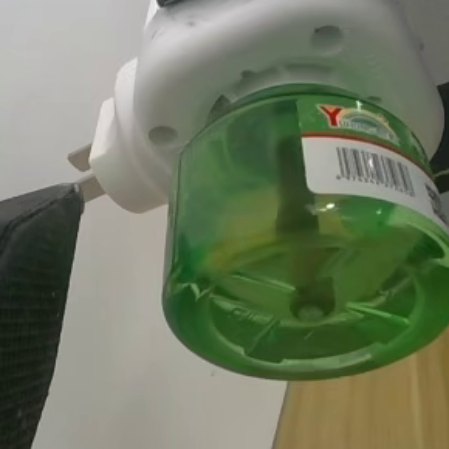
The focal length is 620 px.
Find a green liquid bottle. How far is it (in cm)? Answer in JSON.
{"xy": [313, 265], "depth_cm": 8.7}
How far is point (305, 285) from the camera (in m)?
0.089
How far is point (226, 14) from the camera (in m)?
0.102
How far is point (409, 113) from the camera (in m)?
0.114
